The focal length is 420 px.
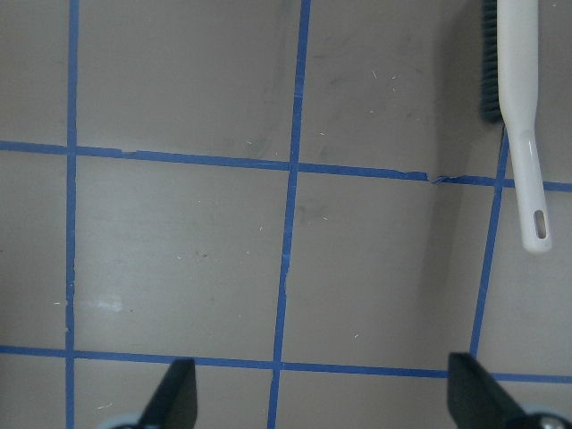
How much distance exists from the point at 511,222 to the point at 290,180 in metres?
0.262

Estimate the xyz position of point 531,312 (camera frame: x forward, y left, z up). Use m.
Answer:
(0.500, -0.295, -0.117)

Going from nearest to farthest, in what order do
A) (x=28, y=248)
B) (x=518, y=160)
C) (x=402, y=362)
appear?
(x=518, y=160) → (x=28, y=248) → (x=402, y=362)

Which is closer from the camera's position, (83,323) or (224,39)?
(224,39)

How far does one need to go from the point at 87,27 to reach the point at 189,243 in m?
0.252

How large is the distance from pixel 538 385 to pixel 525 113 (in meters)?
0.341

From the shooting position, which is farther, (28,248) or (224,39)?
(28,248)

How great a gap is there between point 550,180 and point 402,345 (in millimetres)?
257

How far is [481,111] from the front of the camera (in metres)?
0.460

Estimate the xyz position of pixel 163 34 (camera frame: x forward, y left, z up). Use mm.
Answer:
(437, 131, 192)

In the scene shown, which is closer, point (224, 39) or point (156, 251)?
point (224, 39)

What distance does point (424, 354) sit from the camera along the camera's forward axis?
0.504 meters

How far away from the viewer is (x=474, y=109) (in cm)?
46.0

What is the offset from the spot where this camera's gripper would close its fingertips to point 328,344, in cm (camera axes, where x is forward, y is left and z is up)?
(33.8, -3.7, -9.6)

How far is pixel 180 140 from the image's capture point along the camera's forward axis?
0.455 m

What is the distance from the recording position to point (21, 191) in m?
0.458

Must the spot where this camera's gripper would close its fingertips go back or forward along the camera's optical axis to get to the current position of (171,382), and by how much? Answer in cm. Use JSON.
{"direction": "back", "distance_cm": 3.4}

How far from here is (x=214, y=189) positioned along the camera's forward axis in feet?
1.524

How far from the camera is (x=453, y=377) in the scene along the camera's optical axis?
0.140 metres

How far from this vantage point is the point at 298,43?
1.454ft

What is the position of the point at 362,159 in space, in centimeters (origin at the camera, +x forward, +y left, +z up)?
(46.4, -8.4, 6.3)

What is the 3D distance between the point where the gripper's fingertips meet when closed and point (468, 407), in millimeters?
55

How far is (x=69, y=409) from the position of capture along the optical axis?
502mm

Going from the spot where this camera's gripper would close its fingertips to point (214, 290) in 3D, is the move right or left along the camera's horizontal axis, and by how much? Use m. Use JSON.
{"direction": "left", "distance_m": 0.097}

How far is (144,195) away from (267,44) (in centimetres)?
21.3

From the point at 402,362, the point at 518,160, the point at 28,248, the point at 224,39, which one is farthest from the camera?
the point at 402,362

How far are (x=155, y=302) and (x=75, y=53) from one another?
286 mm
